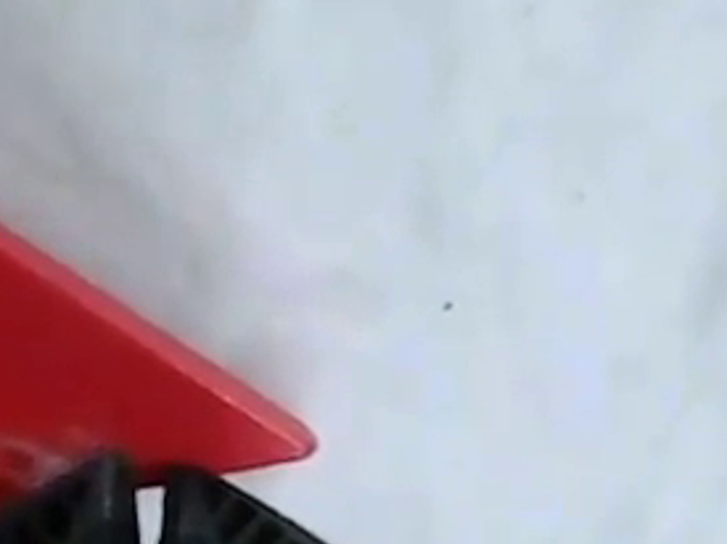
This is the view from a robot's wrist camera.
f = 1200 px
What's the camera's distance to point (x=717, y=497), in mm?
It's roughly 148 millimeters from the lens.
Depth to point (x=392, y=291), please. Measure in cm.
It's 13.7 centimeters away.
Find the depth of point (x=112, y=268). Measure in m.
Its depth is about 0.131 meters.
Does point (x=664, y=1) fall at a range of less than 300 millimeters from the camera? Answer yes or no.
yes
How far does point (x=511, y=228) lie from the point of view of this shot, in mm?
About 137 millimeters.
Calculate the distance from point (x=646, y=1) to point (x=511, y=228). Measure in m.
Estimated: 0.027 meters.
